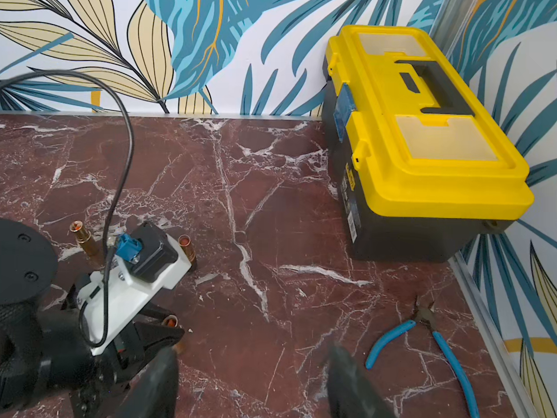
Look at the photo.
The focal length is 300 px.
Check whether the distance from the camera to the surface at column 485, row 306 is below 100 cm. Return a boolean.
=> true
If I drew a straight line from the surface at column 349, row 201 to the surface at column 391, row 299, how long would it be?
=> 13.7 cm
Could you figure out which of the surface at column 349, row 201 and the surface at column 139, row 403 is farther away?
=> the surface at column 349, row 201
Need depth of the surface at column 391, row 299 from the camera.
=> 43.6 cm
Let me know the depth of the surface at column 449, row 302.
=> 44.2 cm
